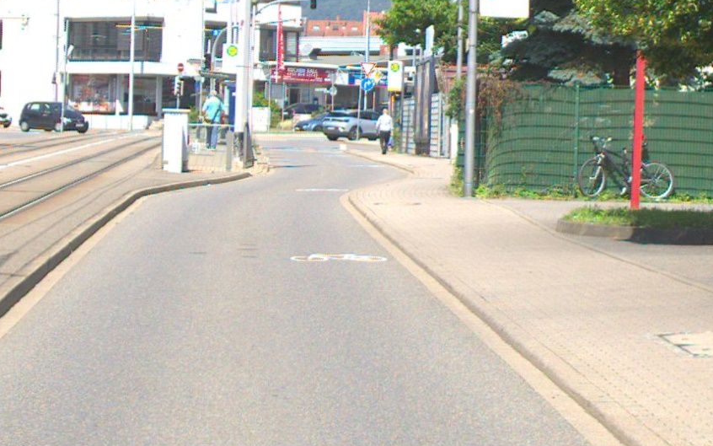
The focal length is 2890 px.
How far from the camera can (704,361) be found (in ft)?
56.1

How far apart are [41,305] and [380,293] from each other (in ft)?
10.4

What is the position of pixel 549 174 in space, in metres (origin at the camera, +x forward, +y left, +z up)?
(47.23, -3.15, 0.79)

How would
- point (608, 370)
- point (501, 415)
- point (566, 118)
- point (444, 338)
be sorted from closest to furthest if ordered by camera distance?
point (501, 415) < point (608, 370) < point (444, 338) < point (566, 118)

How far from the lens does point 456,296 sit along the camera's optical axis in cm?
2355

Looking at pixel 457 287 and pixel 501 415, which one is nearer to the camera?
pixel 501 415

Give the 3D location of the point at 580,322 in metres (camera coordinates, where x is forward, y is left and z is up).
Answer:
(20.23, -1.56, -0.69)

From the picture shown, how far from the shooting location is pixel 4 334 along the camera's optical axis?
1941 cm

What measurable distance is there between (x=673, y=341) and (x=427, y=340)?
5.62ft

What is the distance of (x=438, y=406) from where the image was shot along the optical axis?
15016mm

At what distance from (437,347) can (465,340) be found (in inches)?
21.5

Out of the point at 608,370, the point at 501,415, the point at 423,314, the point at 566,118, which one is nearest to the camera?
the point at 501,415

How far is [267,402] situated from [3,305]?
18.8 feet

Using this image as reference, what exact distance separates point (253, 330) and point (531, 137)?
27800 millimetres

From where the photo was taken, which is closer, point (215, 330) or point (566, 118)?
point (215, 330)

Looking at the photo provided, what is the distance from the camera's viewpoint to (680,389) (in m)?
15.6

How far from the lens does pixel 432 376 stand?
54.7ft

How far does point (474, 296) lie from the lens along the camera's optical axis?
23563 mm

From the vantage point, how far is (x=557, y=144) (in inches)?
1861

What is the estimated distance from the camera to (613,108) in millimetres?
47208

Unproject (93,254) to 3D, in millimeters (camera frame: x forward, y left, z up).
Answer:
(29387, 2680, -320)

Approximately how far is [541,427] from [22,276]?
32.5ft
